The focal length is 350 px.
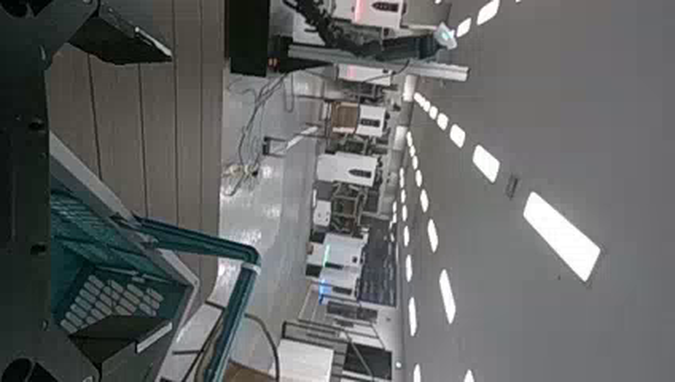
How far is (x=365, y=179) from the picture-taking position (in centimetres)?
602.5

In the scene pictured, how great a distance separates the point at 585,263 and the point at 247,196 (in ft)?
8.887

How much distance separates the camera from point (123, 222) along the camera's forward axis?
287 millimetres

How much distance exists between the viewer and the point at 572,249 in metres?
2.617

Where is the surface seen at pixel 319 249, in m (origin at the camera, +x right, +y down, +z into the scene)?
(-0.390, 1.032, 6.596)

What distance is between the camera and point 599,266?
2293 mm

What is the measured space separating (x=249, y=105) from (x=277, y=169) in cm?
111.9

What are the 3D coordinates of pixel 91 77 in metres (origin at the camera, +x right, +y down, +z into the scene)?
(-0.293, -0.140, 0.405)

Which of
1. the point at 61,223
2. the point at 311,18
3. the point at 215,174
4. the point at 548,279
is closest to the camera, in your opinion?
the point at 61,223

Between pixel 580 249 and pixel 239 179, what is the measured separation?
2.683 m

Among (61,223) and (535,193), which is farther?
(535,193)

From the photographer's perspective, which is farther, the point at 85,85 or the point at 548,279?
the point at 548,279

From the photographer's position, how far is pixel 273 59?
2.147 metres

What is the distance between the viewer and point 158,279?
420 millimetres

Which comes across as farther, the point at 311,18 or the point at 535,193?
the point at 535,193

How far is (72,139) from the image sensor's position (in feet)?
1.317

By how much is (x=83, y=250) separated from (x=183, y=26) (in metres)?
0.379

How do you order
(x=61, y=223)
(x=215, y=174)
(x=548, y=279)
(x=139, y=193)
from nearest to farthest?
1. (x=61, y=223)
2. (x=139, y=193)
3. (x=215, y=174)
4. (x=548, y=279)

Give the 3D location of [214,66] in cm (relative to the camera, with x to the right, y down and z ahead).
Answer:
(-24.7, -25.5, 67.7)

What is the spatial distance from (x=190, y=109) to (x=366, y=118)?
5.233m

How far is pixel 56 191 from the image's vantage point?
0.869 feet

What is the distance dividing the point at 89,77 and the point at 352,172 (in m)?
5.649

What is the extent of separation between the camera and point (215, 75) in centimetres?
68.8
